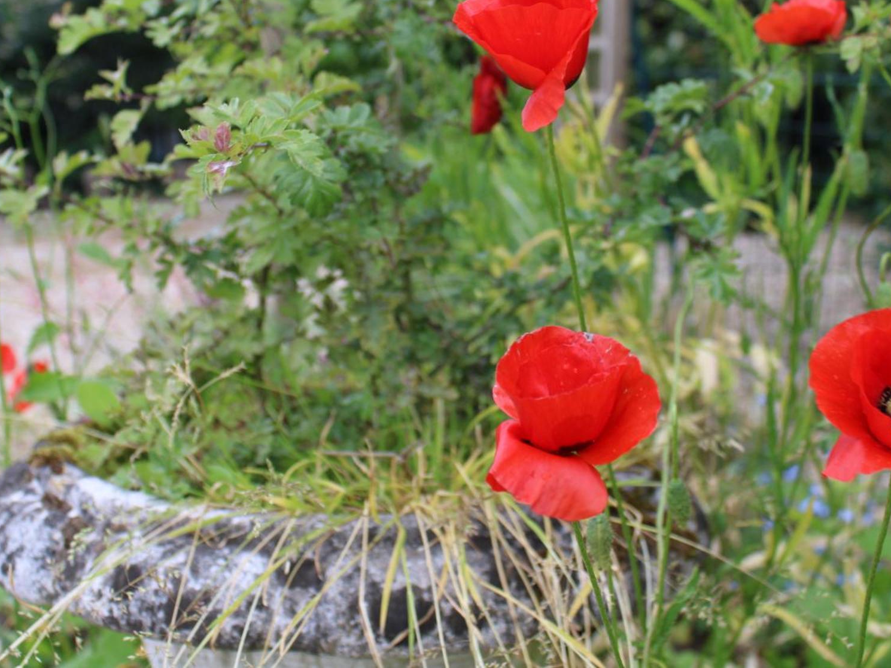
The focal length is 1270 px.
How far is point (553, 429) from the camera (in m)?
0.498
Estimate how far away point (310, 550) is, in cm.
67.7
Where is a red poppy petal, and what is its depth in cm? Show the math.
Pixel: (560, 385)
Endpoints: (498, 404), (623, 363)
Span in the image = sqrt((623 - 498)**2 + (404 - 363)**2) = 132 px
True span ~ 5.3 cm
Distance from the camera = focal length * true span / span in the image = 1270 * 5.3 / 132 = 51.0 cm
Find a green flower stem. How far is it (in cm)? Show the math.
Pixel: (666, 477)
Endpoints: (645, 664), (688, 287)
Span in the image = sqrt((688 - 645)**2 + (664 - 287)**2) = 379 px
True span ~ 19.3 cm
Distance from the camera = focal length * true span / span in the image = 1270 * 19.3 / 379 = 64.7 cm
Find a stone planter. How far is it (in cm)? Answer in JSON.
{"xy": [275, 572], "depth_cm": 66.5}
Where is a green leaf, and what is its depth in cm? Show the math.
Pixel: (104, 651)
Endpoints: (60, 663), (137, 641)
Span in the image = sqrt((137 - 60)**2 + (663 - 641)**2) = 80 px
True span ~ 4.7 cm
Distance from the camera = focal length * true span / span in the image = 1270 * 4.7 / 80 = 74.6 cm
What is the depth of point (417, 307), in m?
0.787
